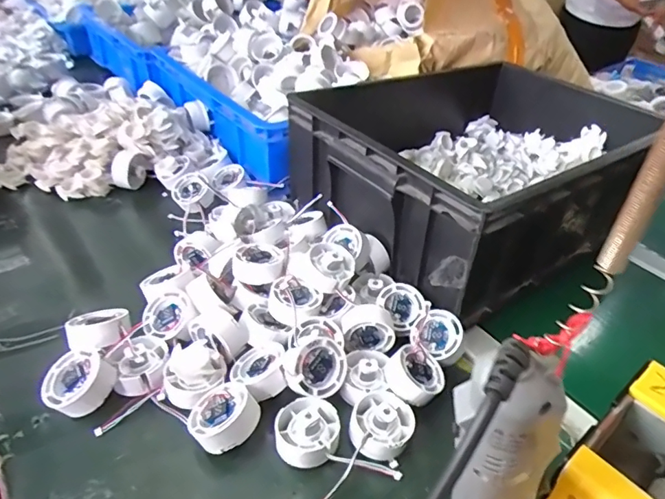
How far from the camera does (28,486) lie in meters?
0.399

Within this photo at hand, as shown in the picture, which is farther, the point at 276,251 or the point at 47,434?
the point at 276,251

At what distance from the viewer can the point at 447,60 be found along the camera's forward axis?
83.9 cm

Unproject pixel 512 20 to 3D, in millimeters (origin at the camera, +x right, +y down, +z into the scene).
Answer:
(347, -440, 918)

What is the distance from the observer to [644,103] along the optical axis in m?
1.093

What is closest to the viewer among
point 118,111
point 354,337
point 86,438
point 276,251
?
point 86,438

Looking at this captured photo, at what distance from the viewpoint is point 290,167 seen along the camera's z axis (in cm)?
72.3

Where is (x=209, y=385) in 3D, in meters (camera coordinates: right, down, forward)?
(-0.111, 0.123, 0.458)

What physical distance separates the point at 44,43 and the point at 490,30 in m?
1.060

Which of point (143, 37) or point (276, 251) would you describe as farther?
point (143, 37)

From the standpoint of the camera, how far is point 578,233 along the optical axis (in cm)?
63.4

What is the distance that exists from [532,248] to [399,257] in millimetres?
163

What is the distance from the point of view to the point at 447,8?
830 millimetres

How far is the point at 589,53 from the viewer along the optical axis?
6.453 feet

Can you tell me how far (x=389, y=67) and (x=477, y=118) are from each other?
18.6 cm

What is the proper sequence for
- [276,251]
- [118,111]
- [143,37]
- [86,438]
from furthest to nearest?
[143,37], [118,111], [276,251], [86,438]

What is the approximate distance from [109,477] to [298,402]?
157 mm

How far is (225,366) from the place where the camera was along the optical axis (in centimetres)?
47.5

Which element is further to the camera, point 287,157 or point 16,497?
point 287,157

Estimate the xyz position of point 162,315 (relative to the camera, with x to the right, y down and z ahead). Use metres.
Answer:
(-0.173, 0.067, 0.519)

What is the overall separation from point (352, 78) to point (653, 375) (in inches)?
23.01

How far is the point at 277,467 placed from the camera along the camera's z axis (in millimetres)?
417

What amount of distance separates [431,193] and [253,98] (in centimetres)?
44.0
